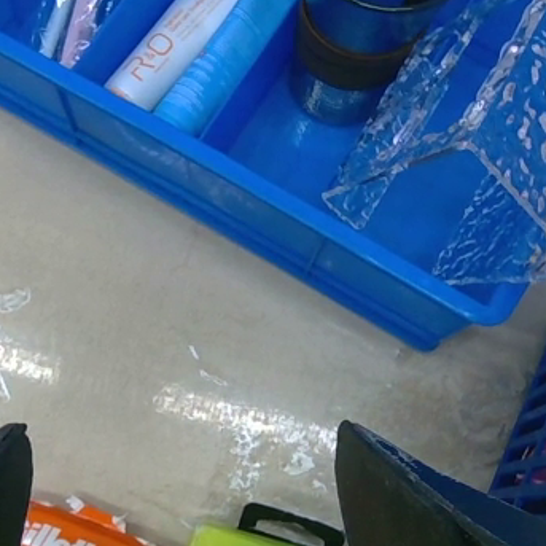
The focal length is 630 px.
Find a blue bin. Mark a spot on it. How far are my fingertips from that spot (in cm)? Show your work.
Where the fingertips would meet: at (181, 437), depth ≈ 14.9 cm
Blue bin: at (255, 207), depth ≈ 32.6 cm
Forward = object depth - fingertip depth = 32.6 - 14.9 = 17.7 cm
Right of the fingertips ≈ 3.7 cm
Down from the fingertips ≈ -9.8 cm
Total distance = sqrt(forward^2 + right^2 + down^2) = sqrt(17.7^2 + 3.7^2 + (-9.8)^2) = 20.6 cm
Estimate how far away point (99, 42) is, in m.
0.350
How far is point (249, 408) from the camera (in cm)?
36.3
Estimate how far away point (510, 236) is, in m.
0.296
